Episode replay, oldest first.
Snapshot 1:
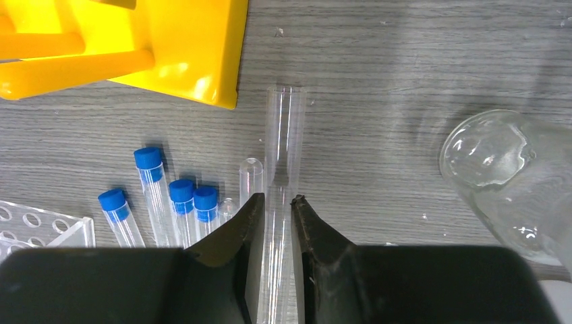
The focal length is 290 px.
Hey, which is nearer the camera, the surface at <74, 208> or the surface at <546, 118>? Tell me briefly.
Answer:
The surface at <546, 118>.
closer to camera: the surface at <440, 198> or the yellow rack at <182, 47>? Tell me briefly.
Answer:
I'd say the yellow rack at <182, 47>.
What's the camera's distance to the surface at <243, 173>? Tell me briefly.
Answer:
160 millimetres or so.
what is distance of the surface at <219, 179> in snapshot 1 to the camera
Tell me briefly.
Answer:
Close to 163 millimetres.
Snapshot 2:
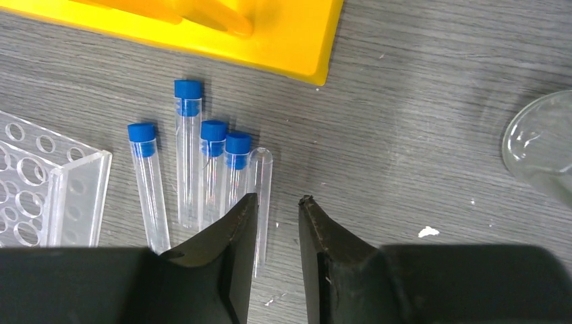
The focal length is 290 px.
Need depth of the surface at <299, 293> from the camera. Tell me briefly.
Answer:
Close to 183 millimetres.
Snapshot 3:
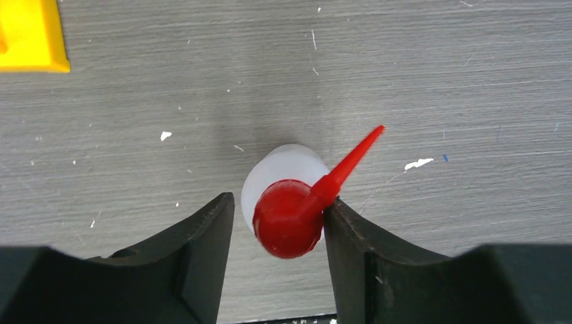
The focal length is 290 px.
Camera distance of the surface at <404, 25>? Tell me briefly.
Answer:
About 254 millimetres.
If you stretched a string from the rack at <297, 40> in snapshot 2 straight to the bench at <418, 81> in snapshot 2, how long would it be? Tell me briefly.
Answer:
~60 millimetres
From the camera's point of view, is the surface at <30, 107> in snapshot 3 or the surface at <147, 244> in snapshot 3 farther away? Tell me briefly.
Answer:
The surface at <30, 107> in snapshot 3 lies farther out.
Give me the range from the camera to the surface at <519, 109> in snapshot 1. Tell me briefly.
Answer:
133 millimetres, roughly.
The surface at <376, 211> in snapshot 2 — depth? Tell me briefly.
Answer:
The depth is 159 millimetres.
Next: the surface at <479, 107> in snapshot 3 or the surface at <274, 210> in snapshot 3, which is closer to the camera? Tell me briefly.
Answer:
Should be the surface at <274, 210> in snapshot 3.
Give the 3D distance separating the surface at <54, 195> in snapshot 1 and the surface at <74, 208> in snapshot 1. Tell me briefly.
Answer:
My estimate is 14 millimetres.
